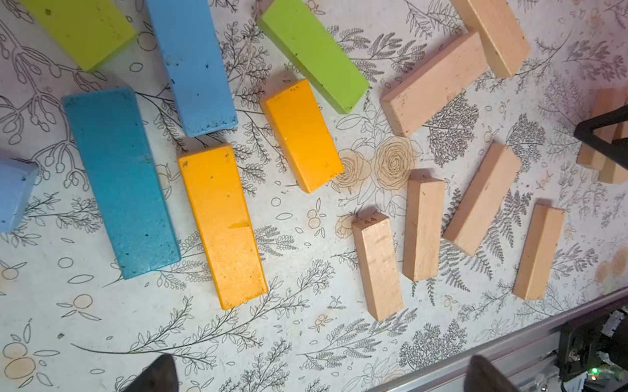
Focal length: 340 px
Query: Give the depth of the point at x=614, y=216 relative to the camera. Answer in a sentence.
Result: From the viewpoint of this photo, the point at x=614, y=216 is 15.4 in away.
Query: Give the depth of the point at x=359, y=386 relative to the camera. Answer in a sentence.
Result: From the viewpoint of this photo, the point at x=359, y=386 is 11.2 in away.
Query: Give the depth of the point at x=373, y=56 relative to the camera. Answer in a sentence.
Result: From the viewpoint of this photo, the point at x=373, y=56 is 8.8 in away.
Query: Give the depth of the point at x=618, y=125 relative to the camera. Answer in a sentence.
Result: From the viewpoint of this photo, the point at x=618, y=125 is 12.5 in away.
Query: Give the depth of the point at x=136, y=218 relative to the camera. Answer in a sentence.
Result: From the viewpoint of this photo, the point at x=136, y=218 is 7.0 in away.
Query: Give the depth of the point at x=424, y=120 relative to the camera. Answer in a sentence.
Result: From the viewpoint of this photo, the point at x=424, y=120 is 9.3 in away.
